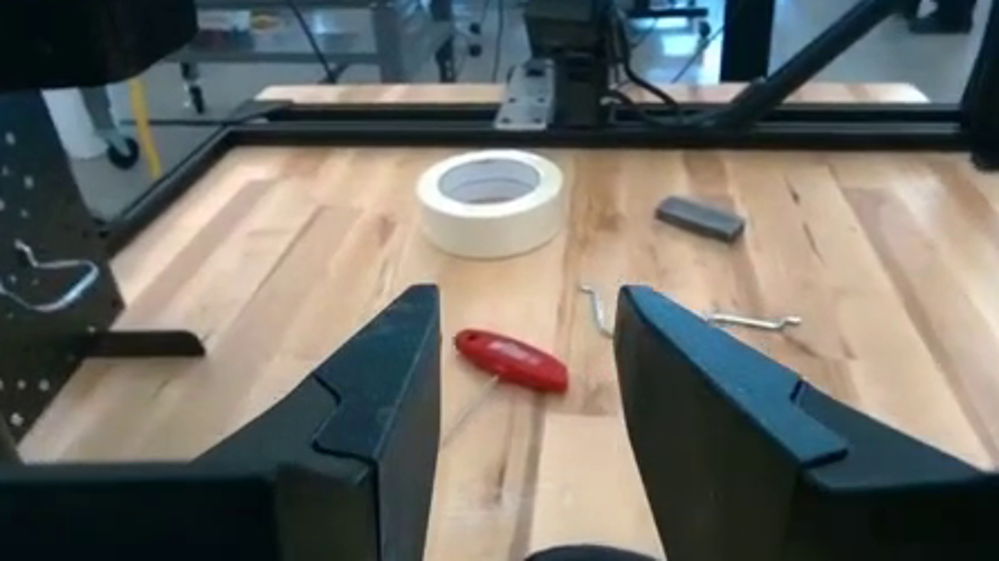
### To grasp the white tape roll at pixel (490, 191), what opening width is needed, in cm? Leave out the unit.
11

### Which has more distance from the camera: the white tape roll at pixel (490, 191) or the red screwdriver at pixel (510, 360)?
white tape roll

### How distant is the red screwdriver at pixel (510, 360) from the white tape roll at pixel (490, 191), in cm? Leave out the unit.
20

